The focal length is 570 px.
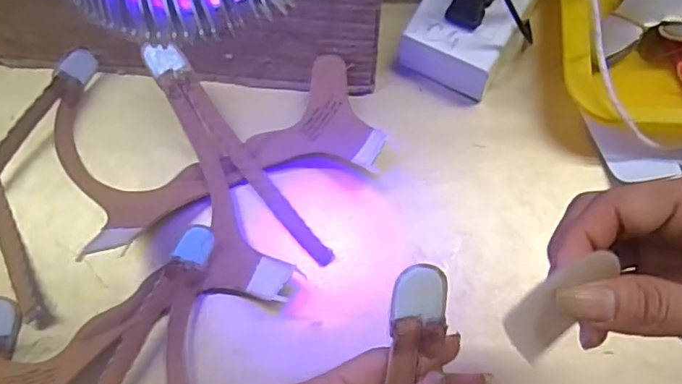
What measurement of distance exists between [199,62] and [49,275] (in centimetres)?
18.1

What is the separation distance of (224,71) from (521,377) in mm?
299

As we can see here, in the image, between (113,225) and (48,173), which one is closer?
(113,225)

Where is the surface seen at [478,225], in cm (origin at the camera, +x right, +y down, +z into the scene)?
(9.8, 2.5, 40.2)

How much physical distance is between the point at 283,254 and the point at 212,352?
3.16 inches

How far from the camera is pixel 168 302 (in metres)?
0.37

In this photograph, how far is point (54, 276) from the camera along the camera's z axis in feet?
1.31

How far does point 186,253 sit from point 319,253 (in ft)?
0.28

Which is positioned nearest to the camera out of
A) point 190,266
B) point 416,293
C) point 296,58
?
point 416,293

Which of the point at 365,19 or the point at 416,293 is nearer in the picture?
the point at 416,293

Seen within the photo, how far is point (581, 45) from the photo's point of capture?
15.75 inches

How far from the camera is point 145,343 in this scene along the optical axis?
374 mm

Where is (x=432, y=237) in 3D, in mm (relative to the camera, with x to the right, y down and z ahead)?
(65, 33, 400)

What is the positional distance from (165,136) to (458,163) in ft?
0.71

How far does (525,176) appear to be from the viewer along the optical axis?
16.29 inches

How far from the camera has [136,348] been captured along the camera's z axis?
0.37m

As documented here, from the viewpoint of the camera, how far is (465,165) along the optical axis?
421 millimetres

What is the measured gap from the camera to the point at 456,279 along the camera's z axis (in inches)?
15.28

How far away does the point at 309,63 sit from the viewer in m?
0.43

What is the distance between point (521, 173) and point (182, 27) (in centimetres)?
29.1

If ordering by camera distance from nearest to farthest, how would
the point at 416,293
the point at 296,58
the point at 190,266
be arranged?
the point at 416,293 → the point at 190,266 → the point at 296,58

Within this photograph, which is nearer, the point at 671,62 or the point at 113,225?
the point at 113,225

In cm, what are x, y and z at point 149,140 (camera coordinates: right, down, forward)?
(-14.0, -3.6, 43.7)
